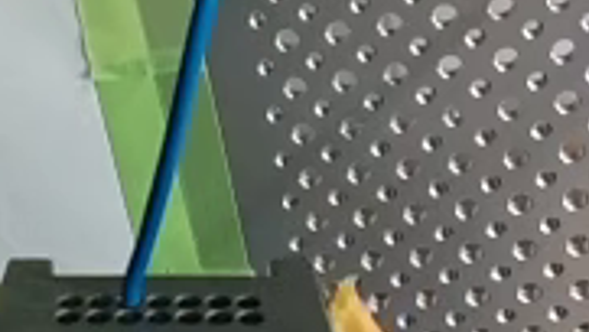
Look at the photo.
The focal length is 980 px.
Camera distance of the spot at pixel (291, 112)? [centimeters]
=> 40.6 cm.
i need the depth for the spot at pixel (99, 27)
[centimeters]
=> 40.3 cm.
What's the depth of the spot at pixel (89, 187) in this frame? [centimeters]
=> 43.2 cm.
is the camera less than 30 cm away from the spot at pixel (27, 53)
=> No.
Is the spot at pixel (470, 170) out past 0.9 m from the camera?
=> No.
